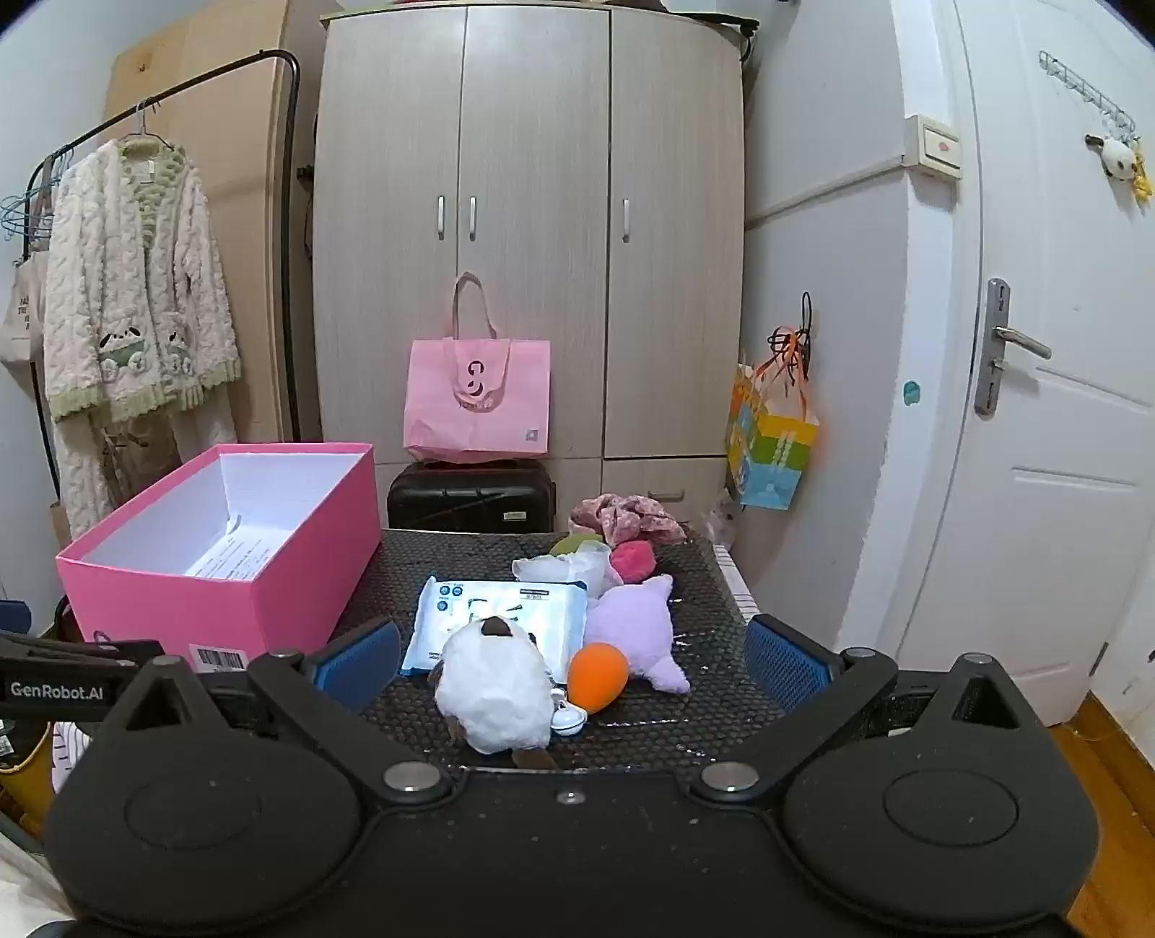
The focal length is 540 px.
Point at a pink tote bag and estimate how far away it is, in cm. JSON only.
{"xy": [475, 395], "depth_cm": 114.7}
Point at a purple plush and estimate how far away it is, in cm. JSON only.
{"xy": [632, 617], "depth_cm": 39.5}
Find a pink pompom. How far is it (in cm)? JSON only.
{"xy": [632, 558], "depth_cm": 48.4}
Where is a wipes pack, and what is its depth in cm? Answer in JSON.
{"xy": [551, 610], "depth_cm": 39.4}
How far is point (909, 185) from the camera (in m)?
0.570
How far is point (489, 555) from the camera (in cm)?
56.4
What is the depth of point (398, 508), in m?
1.111
